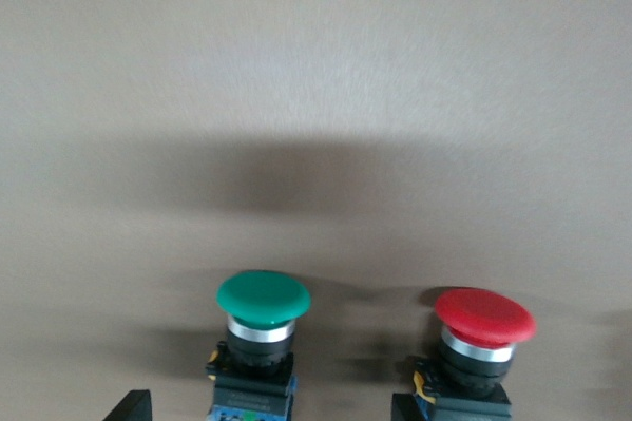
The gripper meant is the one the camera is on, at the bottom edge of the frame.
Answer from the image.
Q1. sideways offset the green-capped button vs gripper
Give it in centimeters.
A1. left by 0.5 cm

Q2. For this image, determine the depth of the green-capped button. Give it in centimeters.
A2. 16.7 cm

